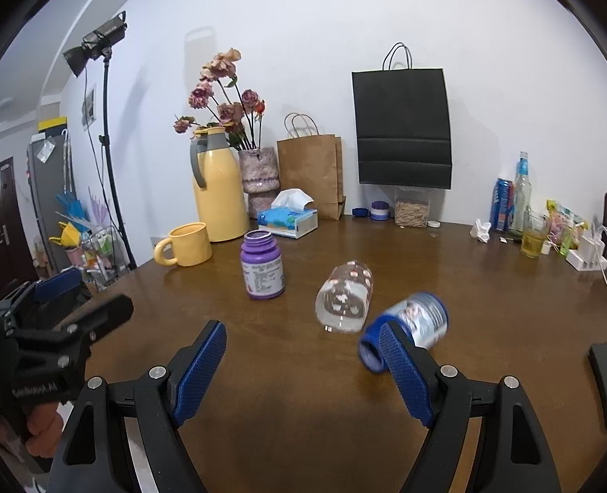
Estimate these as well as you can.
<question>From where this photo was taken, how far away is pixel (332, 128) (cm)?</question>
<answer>Approximately 70.4 cm.</answer>
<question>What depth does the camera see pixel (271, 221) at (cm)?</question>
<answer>Approximately 62.3 cm.</answer>
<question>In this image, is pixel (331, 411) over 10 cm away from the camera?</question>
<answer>Yes.</answer>
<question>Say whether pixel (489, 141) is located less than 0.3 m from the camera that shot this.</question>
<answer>No.</answer>
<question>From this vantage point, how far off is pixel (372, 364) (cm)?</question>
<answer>Approximately 22.1 cm.</answer>
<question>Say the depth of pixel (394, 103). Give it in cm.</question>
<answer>Approximately 50.5 cm.</answer>
